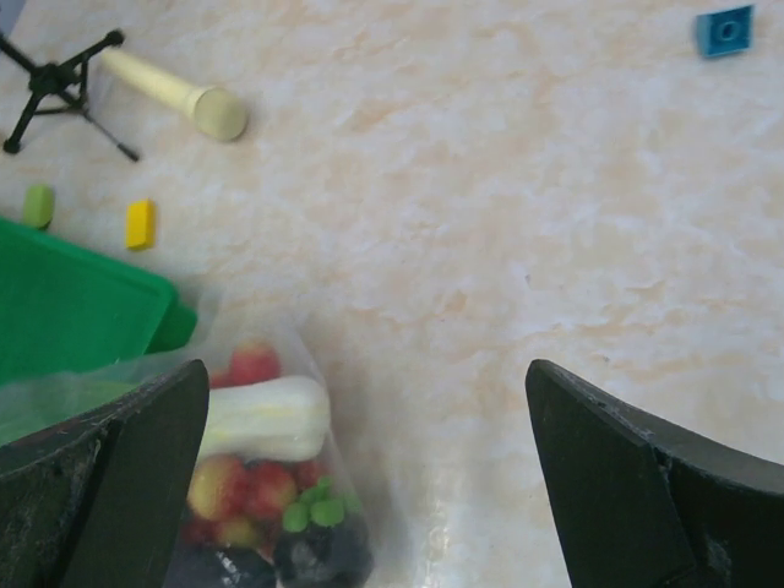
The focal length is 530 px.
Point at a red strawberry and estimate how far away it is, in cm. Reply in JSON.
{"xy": [275, 489], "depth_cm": 33.8}
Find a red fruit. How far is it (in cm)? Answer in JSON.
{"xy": [217, 493], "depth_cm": 32.9}
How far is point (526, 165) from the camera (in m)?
0.44
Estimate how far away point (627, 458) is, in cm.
9.0
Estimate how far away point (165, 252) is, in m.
0.52
